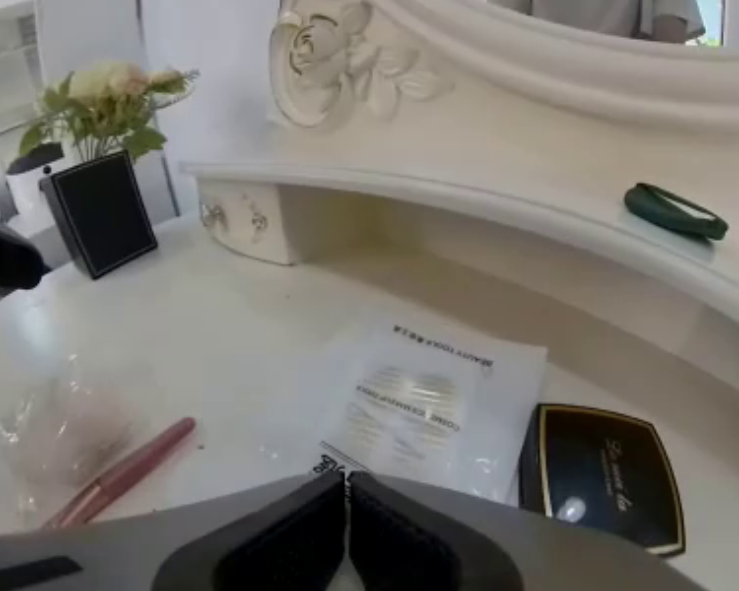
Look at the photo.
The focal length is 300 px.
Where along the depth axis is the white printed leaflet at 422,389, counting from the camera? about 0.145 m
How far away from the viewer does the black compact at 602,475 sit? about 0.084 m
In terms of depth, which comes first from the camera: the spot at 241,211 or the spot at 150,213? the spot at 241,211
i need the depth for the spot at 219,440 about 0.117 m
